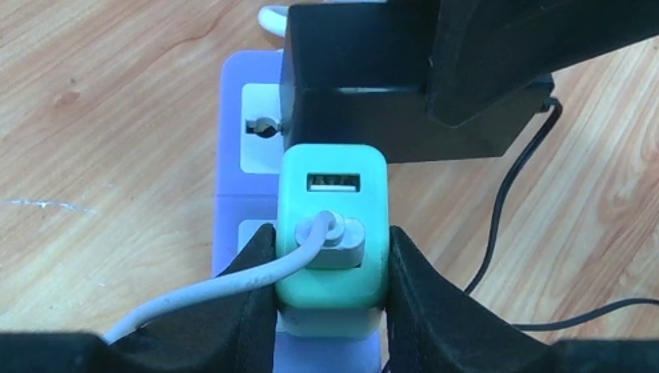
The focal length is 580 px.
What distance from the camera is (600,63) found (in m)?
0.260

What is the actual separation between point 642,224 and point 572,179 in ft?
0.106

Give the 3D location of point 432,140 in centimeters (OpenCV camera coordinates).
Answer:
(3.0, -1.3, 16.6)

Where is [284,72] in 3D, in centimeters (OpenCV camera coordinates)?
(-1.3, -3.3, 16.7)

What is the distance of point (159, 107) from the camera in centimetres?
22.2

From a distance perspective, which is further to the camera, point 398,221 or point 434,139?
point 398,221

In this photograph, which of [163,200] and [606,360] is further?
[163,200]

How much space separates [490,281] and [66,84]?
0.177 metres

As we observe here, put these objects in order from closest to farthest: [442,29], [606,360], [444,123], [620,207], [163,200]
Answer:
[606,360], [442,29], [444,123], [163,200], [620,207]

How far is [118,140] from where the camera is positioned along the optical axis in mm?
215

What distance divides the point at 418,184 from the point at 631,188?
0.091 metres

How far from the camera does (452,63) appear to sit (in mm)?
126

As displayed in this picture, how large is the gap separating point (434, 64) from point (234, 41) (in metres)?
0.128

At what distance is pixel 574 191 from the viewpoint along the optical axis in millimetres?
231

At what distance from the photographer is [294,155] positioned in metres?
0.137

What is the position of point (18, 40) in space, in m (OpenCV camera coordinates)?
(-0.123, -0.058, 0.226)

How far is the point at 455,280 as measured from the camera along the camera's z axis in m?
0.210

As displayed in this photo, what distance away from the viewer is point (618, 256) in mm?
221

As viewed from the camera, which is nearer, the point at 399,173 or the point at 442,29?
the point at 442,29

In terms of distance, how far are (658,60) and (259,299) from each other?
0.246m

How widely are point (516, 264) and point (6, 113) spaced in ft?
0.650

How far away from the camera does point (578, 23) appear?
0.411 feet

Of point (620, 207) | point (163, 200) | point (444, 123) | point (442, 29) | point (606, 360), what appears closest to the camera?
point (606, 360)
